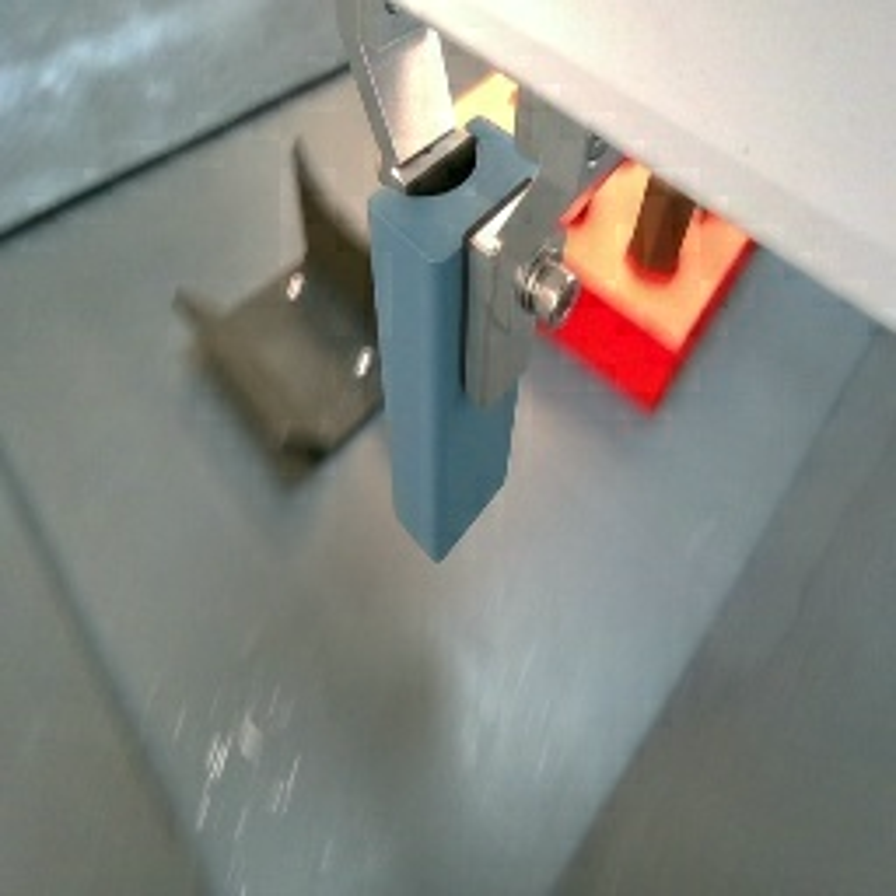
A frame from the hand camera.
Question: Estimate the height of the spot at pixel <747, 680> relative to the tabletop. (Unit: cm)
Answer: 3.1

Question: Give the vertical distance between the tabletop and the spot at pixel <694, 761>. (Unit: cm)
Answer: 2.8

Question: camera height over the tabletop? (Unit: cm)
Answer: 27.3

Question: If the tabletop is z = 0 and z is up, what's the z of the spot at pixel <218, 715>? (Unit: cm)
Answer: 0.0

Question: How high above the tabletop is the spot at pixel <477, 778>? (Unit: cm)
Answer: 0.0

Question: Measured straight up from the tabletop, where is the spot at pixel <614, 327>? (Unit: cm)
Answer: 3.4

